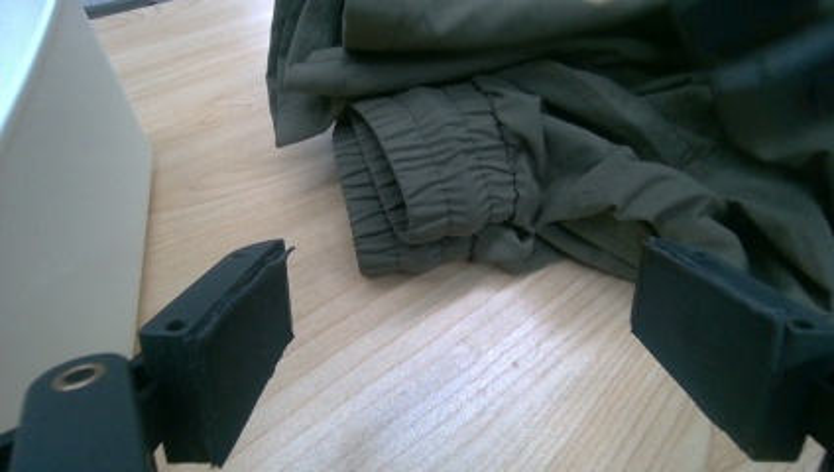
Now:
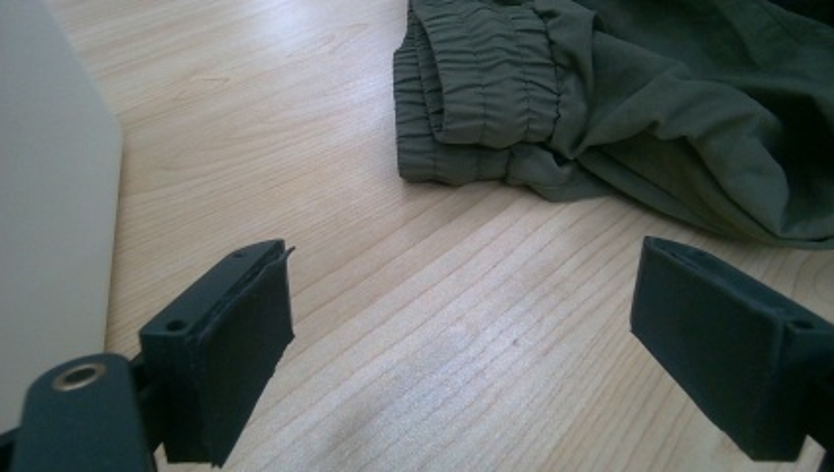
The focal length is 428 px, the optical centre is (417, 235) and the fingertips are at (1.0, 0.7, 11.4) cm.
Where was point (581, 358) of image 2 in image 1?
[576, 381]
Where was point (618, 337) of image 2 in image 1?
[611, 362]
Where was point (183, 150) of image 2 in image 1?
[208, 171]
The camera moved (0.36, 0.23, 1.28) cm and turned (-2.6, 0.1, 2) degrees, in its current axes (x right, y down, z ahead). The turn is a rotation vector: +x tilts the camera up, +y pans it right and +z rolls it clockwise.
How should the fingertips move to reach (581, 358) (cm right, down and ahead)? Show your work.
Same point in image 1: (576, 381)
Lens distortion: small
Corrected for the turn = (576, 381) rotated by (2.6, -0.1, -2) degrees = (578, 354)
Disparity in y = 354 - 358 = -4 px, too small to triangulate
Estimated depth: about 14.7 cm
Right of the camera = (x - centre x) * depth / focal length = (581 - 417) * 14.7 / 428 = 5.6 cm
Down from the camera = (y - centre y) * depth / focal length = (358 - 235) * 14.7 / 428 = 4.2 cm
From the fingertips = (right, down, depth) - fingertips = (5.6, 4.2, 14.7) - (1.0, 0.7, 11.4) = (4.6, 3.5, 3.3) cm
Between the fingers? no
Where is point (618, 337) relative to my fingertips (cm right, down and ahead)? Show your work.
Same point in image 1: (611, 362)
Lens distortion: small
Corrected for the turn = (611, 362) rotated by (2.6, -0.1, -2) degrees = (612, 334)
Disparity in x = 612 - 618 = -6 px, too small to triangulate
Estimated depth: about 15.1 cm
Right of the camera = (x - centre x) * depth / focal length = (618 - 417) * 15.1 / 428 = 7.1 cm
Down from the camera = (y - centre y) * depth / focal length = (337 - 235) * 15.1 / 428 = 3.6 cm
From the fingertips = (right, down, depth) - fingertips = (7.1, 3.6, 15.1) - (1.0, 0.7, 11.4) = (6.1, 2.9, 3.7) cm
Between the fingers? no
